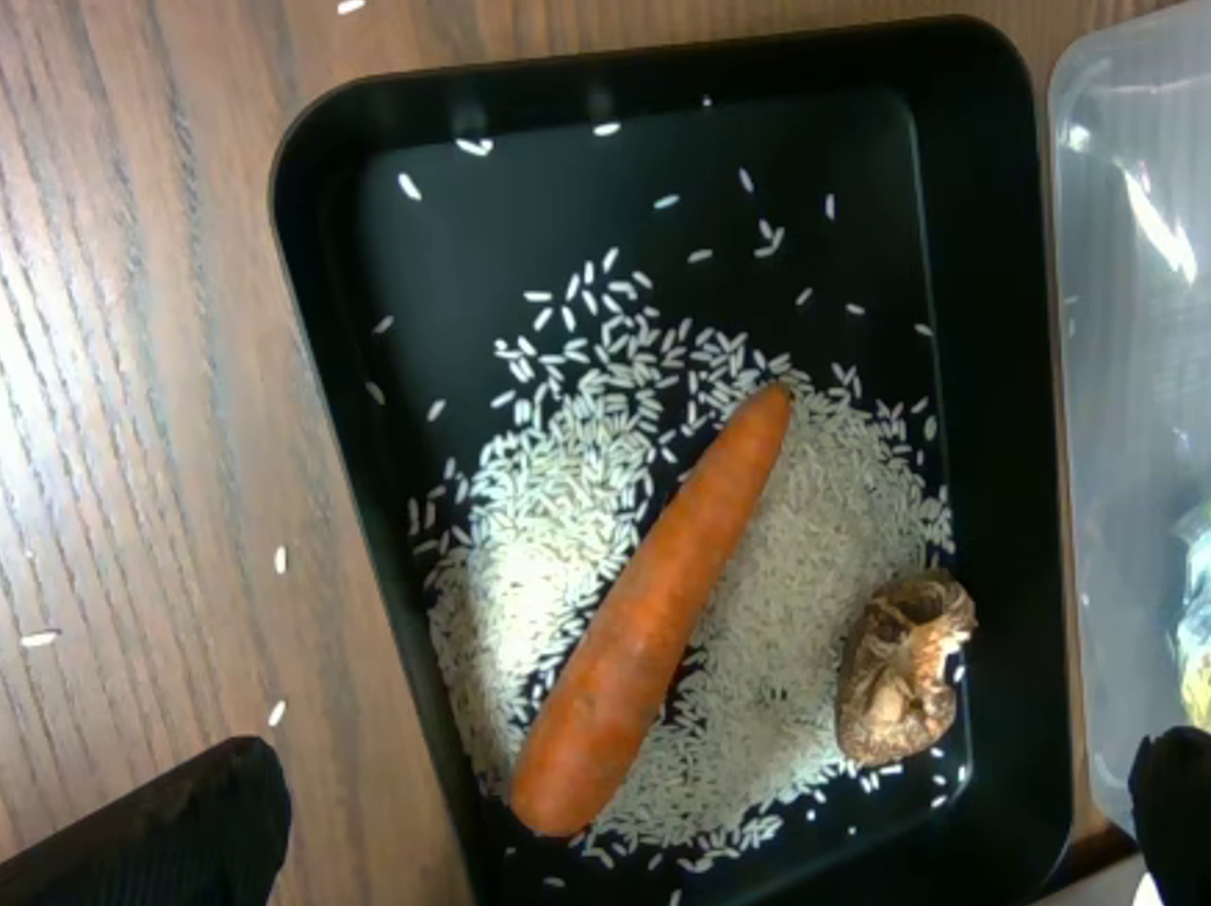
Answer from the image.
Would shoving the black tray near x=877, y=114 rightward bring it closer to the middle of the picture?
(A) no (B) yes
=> (A) no
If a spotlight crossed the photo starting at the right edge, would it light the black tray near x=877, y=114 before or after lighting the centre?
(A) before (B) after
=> (A) before
